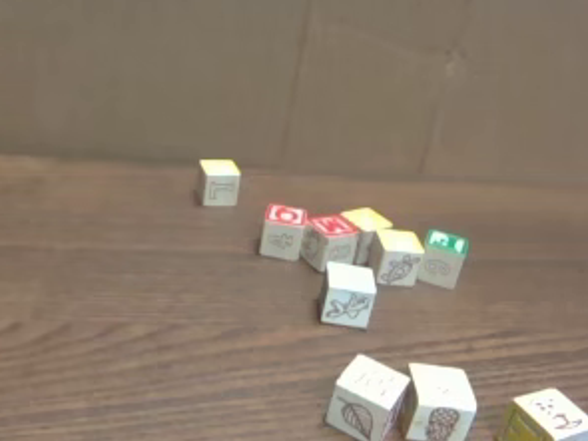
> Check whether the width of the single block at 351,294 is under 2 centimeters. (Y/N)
N
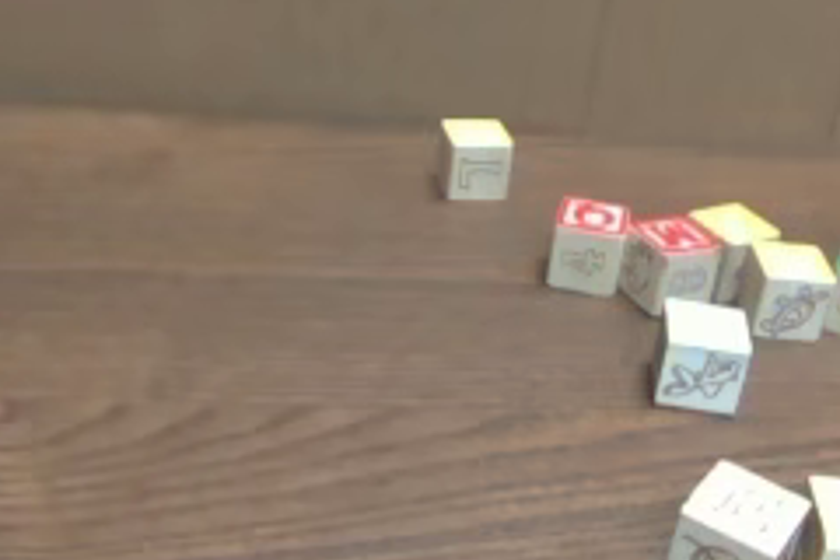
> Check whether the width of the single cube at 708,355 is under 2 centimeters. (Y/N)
N
